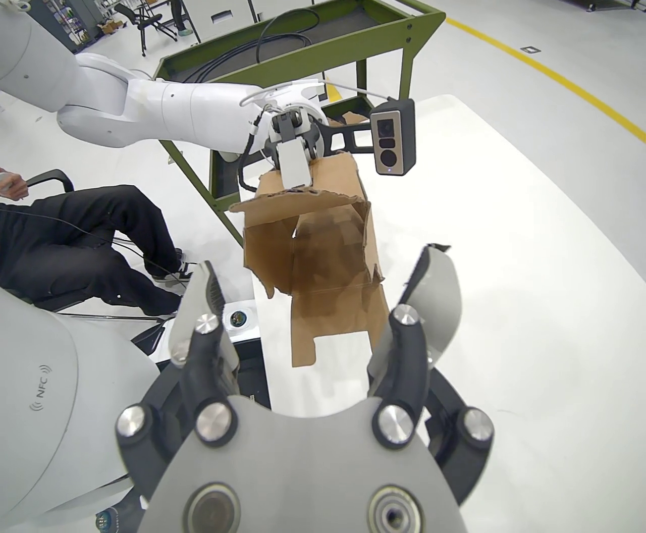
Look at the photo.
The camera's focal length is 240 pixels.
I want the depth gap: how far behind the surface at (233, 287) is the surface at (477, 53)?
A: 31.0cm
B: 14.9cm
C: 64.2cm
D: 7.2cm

C: 64.2cm

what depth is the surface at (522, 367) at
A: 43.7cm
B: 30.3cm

B: 30.3cm

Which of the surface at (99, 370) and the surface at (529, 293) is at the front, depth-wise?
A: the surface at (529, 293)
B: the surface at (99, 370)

B: the surface at (99, 370)

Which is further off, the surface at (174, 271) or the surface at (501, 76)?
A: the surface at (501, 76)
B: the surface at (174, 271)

A: the surface at (501, 76)

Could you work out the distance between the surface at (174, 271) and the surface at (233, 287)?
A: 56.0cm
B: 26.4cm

B: 26.4cm

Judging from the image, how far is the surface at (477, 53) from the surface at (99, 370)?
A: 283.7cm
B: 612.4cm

A: 283.7cm

